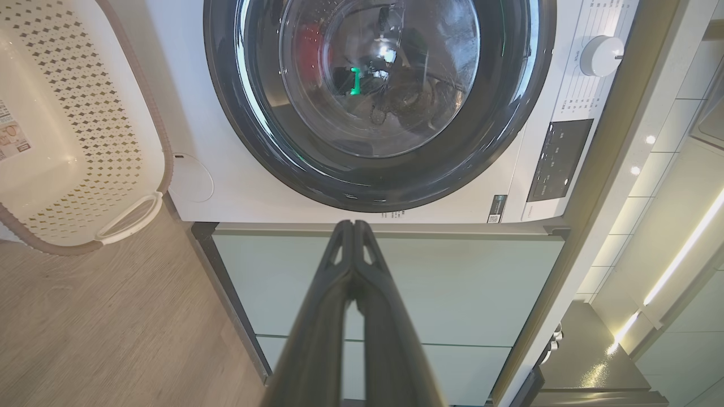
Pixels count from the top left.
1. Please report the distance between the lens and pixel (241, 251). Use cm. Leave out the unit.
65.6
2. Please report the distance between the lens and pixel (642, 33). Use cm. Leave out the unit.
37.8
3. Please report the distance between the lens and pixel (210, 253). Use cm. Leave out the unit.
68.7
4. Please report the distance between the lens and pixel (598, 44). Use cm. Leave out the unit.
36.9
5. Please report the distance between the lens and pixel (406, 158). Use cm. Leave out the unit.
48.9
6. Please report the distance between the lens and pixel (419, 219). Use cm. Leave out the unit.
53.8
